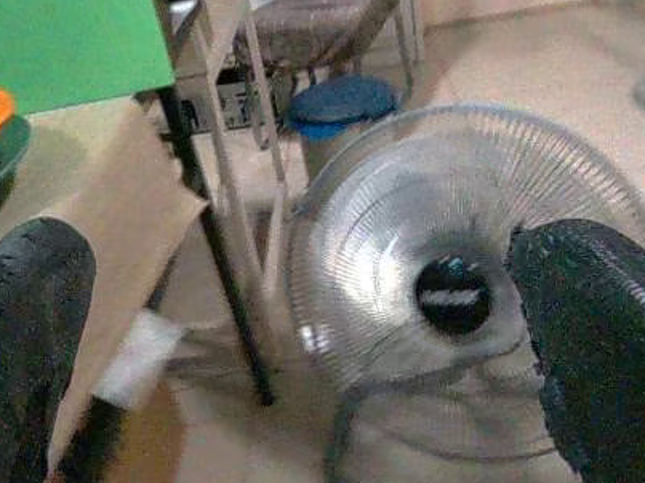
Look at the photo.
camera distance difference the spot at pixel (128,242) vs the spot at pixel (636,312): 35.7 cm.
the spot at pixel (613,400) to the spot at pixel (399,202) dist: 74.8 cm.
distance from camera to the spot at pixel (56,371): 8.4 cm.
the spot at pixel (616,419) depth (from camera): 8.0 cm.
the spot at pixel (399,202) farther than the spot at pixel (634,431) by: 74.6 cm.
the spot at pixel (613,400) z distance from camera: 8.0 cm.
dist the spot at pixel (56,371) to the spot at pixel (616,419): 6.8 cm.
